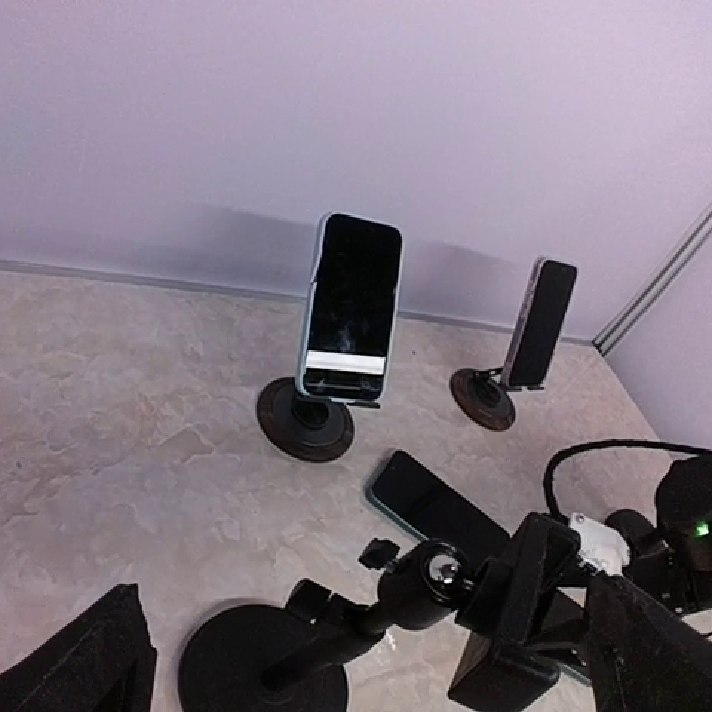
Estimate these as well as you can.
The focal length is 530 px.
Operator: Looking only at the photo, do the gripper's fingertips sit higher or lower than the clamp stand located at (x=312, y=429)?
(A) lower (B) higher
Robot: (A)
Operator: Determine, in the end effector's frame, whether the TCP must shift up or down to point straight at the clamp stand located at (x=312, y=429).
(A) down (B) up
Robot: (A)
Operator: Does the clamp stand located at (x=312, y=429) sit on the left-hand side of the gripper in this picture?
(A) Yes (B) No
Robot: (A)
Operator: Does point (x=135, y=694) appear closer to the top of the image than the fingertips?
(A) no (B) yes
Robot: (A)
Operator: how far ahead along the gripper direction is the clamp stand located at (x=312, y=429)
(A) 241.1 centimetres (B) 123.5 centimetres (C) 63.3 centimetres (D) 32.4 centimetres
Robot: (D)
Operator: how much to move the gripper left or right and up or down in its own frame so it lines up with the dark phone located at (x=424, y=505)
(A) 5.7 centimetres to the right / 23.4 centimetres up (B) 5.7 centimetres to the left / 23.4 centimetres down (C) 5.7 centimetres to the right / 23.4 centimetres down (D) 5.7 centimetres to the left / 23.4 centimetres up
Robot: (C)
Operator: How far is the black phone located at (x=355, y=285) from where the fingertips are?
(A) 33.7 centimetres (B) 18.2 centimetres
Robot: (A)
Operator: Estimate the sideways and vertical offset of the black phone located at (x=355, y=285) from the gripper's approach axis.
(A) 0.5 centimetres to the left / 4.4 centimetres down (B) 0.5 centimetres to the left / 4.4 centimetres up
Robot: (A)
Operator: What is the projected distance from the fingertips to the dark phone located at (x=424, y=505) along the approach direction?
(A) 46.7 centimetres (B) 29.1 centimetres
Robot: (B)
